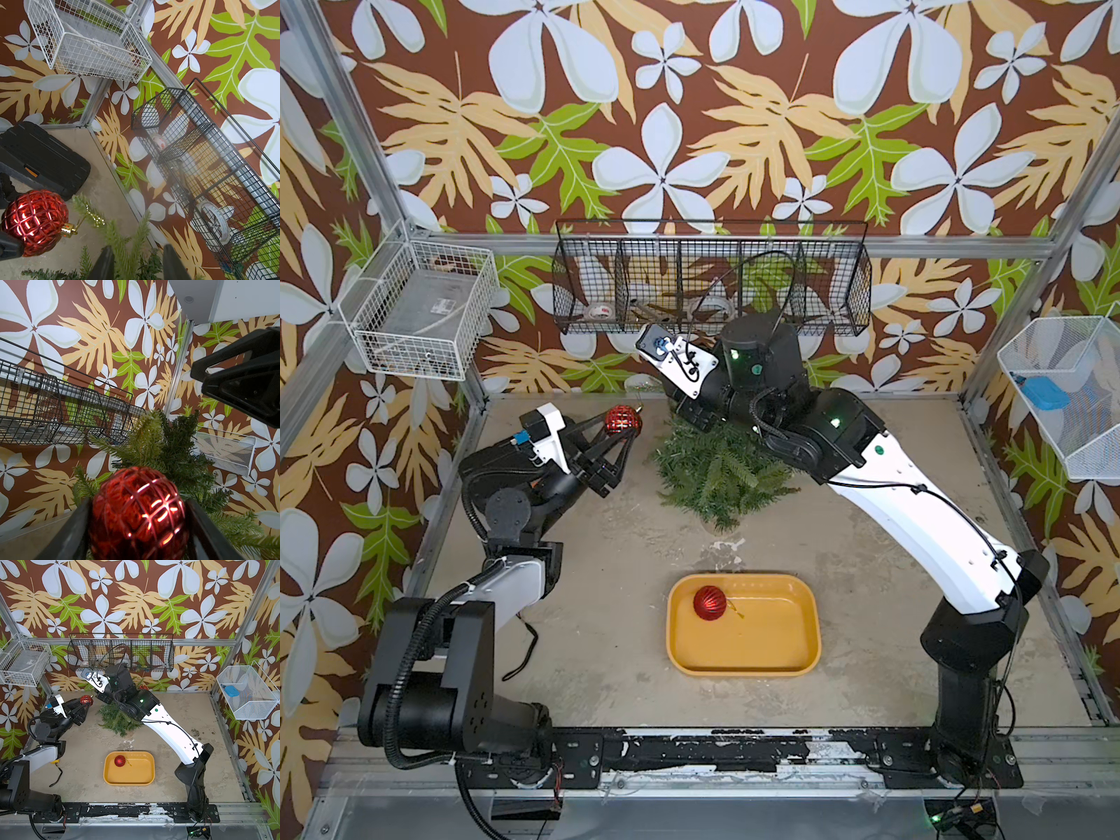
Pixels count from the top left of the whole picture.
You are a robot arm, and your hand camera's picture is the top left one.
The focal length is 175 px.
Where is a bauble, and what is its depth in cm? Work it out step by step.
Location: (35, 221)
Edge pixels: (17, 198), (56, 243)
Size in pixels = √((56 - 17)² + (243 - 198)²) = 60 px
Actual size ≈ 5.0 cm
Depth = focal length × actual size / size in pixels = 175 × 5.0 / 60 = 14.6 cm
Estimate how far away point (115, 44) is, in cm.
48.5
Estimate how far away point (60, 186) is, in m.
0.475
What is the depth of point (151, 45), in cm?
52.8
